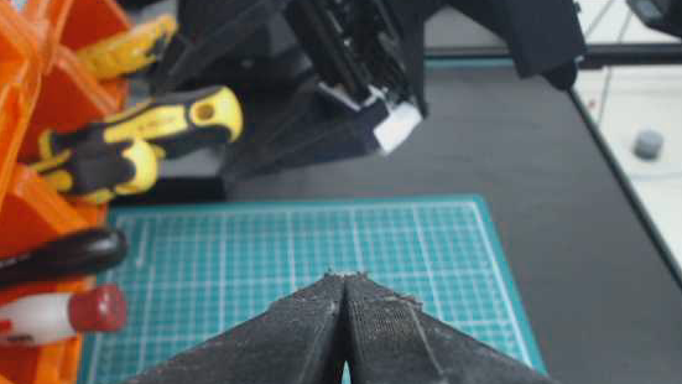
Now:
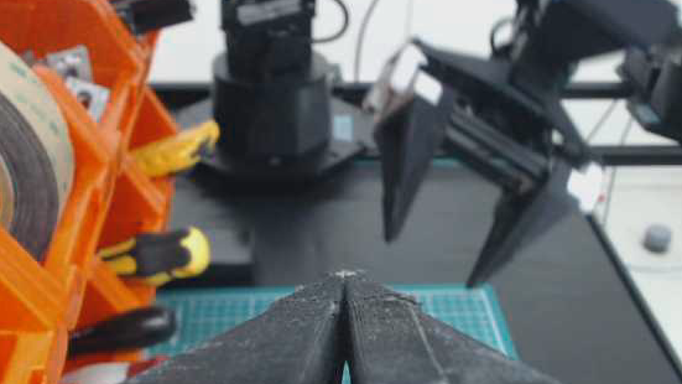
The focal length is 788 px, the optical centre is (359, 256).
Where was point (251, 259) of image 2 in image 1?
[222, 172]
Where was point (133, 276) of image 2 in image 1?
[71, 193]
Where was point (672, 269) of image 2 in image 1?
[663, 176]
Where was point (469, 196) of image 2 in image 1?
[458, 100]
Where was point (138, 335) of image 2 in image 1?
[83, 260]
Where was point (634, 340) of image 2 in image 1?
[635, 252]
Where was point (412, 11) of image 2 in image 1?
out of view
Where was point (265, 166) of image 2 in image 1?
[236, 70]
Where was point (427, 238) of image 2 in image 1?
[413, 146]
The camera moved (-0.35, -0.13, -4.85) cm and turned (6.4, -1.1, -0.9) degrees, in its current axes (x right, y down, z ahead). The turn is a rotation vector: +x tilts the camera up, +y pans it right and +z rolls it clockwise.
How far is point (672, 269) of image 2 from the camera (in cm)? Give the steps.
Match in image 1: (663, 176)
Lens distortion: small
Corrected for the turn = (663, 176) rotated by (-6.4, 1.1, 0.9) degrees = (680, 269)
Shift in x = 680 − 672 = 8 px, too small to triangulate
Estimated depth ≈ 196.8 cm
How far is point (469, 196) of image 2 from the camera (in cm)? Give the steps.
Match in image 1: (458, 100)
Lens distortion: small
Corrected for the turn = (458, 100) rotated by (-6.4, 1.1, 0.9) degrees = (473, 191)
Shift in y = 191 − 196 = -5 px, too small to triangulate
Estimated depth ≈ 78.8 cm
